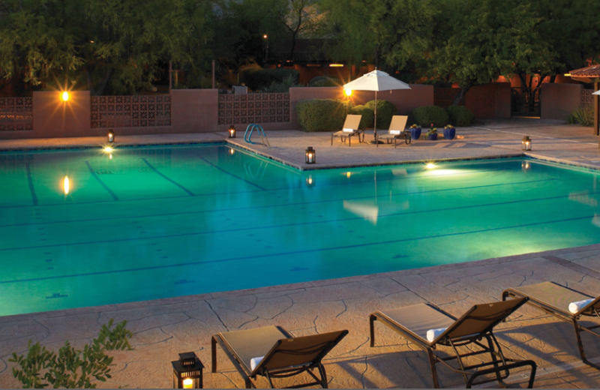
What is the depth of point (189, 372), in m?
4.30
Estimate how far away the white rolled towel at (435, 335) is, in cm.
485.2
